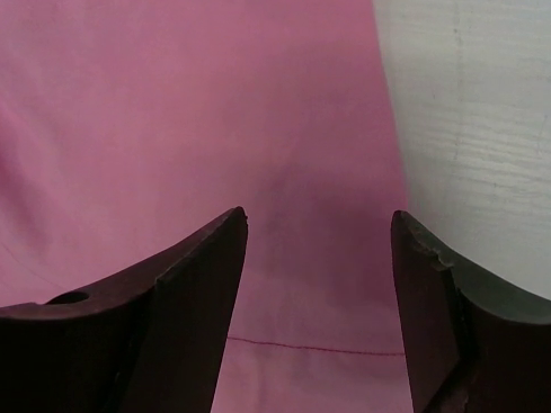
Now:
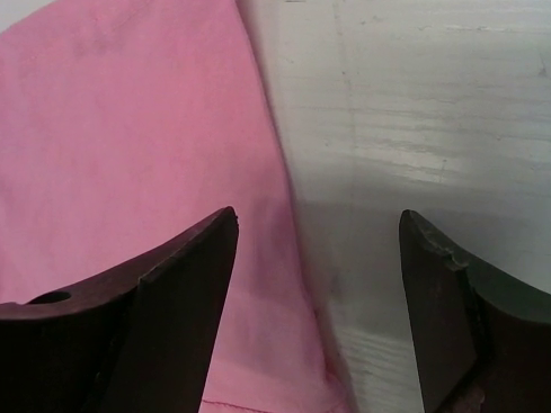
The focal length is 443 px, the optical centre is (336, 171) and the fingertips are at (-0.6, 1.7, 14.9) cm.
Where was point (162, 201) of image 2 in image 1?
[250, 153]
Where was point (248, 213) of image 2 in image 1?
[348, 170]
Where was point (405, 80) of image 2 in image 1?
[512, 42]
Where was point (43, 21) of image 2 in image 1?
out of view
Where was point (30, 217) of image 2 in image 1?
[89, 161]
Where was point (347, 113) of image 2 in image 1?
[456, 68]
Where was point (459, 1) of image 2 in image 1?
out of view
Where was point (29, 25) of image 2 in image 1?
out of view
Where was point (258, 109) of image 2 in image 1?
[372, 65]
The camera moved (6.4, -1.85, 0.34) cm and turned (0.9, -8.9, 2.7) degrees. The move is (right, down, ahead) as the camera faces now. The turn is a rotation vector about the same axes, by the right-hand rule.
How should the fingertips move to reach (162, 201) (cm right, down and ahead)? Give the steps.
Same point in image 1: (250, 153)
Lens distortion: small
Without the rotation = (250, 153) rotated by (-0.9, 8.9, -2.7) degrees = (319, 163)
Shift in x = 319 - 162 = 157 px
Pixels from centre = 319 - 336 = -17 px
Depth = (focal length × move right - pixels from centre × move ahead) / shift = (443 × 6.4 - (-17) × 0.34) / 157 = (2835.2 - (-5.78)) / 157 = 2840.98 / 157 = 18.1 cm
Right of the camera = (x - centre x) × depth / focal length = (162 - 336) × 18.1 / 443 = -7.1 cm
Down from the camera = (y - centre y) × depth / focal length = (201 - 171) × 18.1 / 443 = 1.2 cm
Offset = (right, down, depth) - fingertips = (-7.1, 1.2, 18.1) - (-0.6, 1.7, 14.9) = (-6.5, -0.5, 3.2) cm
Would the fingertips close on that exact spot? no
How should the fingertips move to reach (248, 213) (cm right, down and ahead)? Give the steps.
Same point in image 1: (348, 170)
Lens distortion: small
Without the rotation = (348, 170) rotated by (-0.9, 8.9, -2.7) degrees = (418, 175)
Shift in x = 418 - 248 = 170 px
Pixels from centre = 418 - 336 = 82 px
Depth = (focal length × move right - pixels from centre × move ahead) / shift = (443 × 6.4 - 82 × 0.34) / 170 = (2835.2 - 27.88) / 170 = 2807.32 / 170 = 16.5 cm
Right of the camera = (x - centre x) × depth / focal length = (248 - 336) × 16.5 / 443 = -3.3 cm
Down from the camera = (y - centre y) × depth / focal length = (213 - 171) × 16.5 / 443 = 1.6 cm
Offset = (right, down, depth) - fingertips = (-3.3, 1.6, 16.5) - (-0.6, 1.7, 14.9) = (-2.7, -0.1, 1.6) cm
Would the fingertips close on that exact spot? maybe
